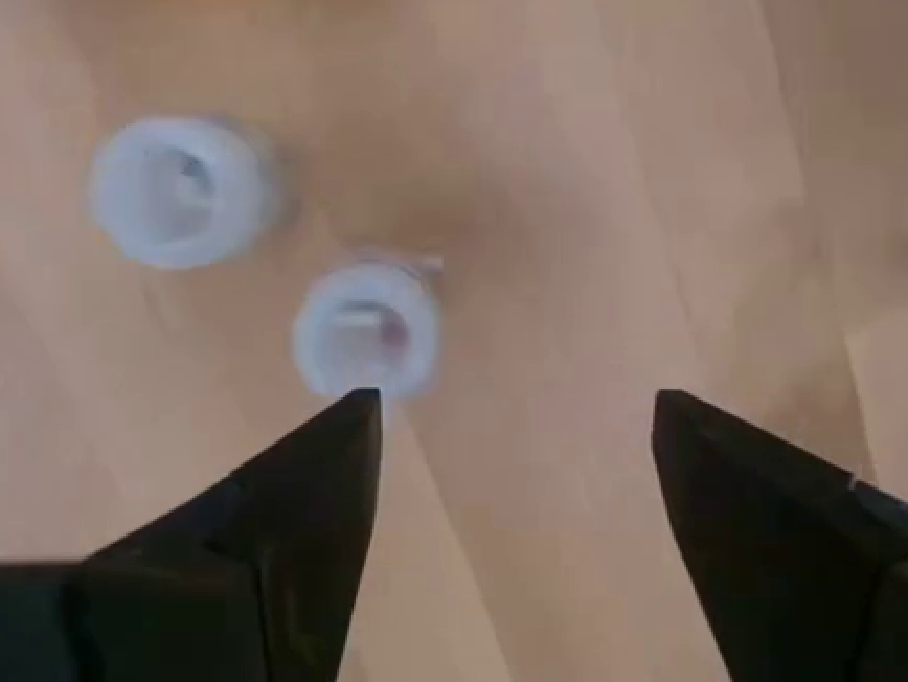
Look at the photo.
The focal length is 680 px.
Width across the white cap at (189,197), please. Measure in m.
Roughly 0.034 m.
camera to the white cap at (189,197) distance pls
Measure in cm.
Roughly 14.3 cm.
